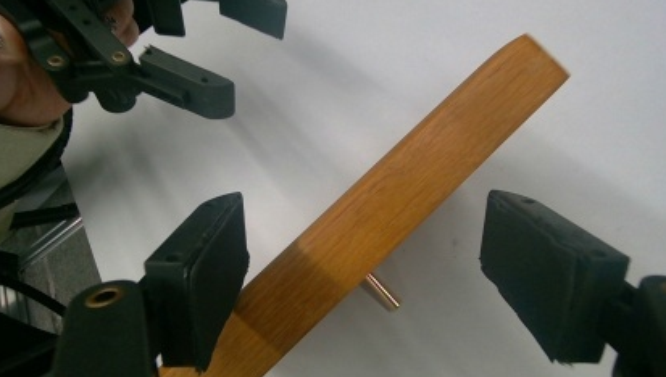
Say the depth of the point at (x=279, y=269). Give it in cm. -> 8.7 centimetres
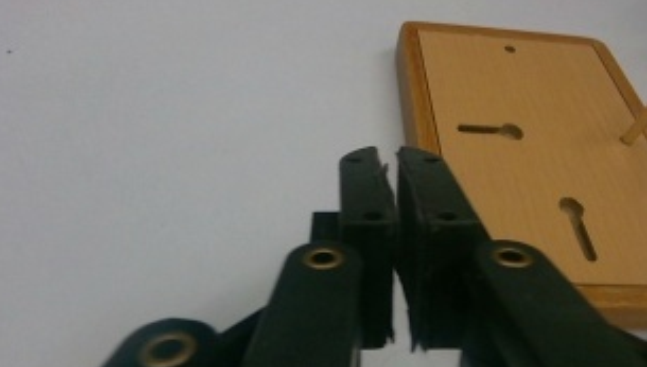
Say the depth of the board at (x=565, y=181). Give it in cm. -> 19.0 centimetres
